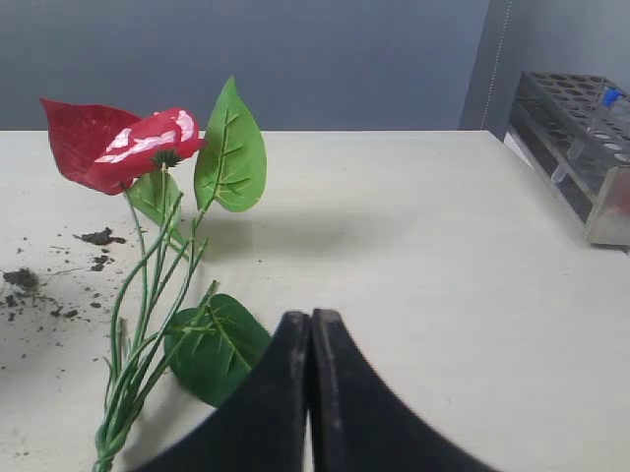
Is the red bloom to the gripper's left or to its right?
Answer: Left.
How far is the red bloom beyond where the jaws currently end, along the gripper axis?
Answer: 32 cm.
